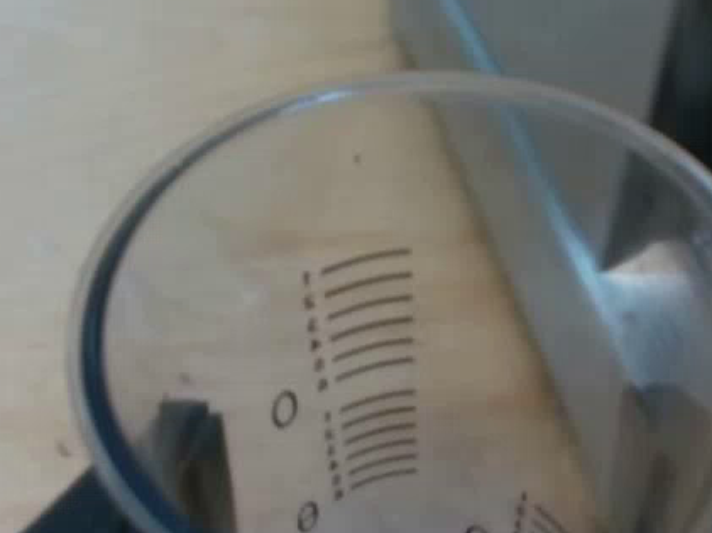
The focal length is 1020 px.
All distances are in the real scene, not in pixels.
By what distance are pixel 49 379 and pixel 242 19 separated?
6.28 inches

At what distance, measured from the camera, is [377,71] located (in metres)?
0.333

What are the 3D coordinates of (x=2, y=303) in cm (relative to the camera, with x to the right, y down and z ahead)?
(-8.7, 0.9, 25.8)

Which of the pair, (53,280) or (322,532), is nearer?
(322,532)

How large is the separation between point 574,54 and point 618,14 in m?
0.021

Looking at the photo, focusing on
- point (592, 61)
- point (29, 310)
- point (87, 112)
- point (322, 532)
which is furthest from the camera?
point (87, 112)

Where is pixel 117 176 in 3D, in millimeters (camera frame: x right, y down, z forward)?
(-67, -25, 292)

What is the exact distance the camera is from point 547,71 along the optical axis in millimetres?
218

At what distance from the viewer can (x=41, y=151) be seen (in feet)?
0.984

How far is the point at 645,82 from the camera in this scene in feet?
0.575

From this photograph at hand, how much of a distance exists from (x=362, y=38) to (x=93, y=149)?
3.93 inches

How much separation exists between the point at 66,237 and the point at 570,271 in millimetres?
181

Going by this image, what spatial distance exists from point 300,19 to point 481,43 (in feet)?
0.365

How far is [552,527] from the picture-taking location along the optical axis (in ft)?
0.440

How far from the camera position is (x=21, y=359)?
0.245 m

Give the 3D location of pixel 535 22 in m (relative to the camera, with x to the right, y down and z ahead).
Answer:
(0.039, -0.053, 0.222)

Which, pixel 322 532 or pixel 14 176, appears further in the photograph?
pixel 14 176

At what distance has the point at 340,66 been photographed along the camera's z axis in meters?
0.333

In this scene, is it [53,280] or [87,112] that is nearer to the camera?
[53,280]

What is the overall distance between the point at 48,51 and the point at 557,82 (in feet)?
0.620

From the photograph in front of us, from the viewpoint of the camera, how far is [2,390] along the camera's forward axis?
23.9cm

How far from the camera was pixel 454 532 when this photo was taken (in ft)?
0.437

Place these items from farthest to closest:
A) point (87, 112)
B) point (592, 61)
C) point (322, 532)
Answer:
point (87, 112)
point (592, 61)
point (322, 532)
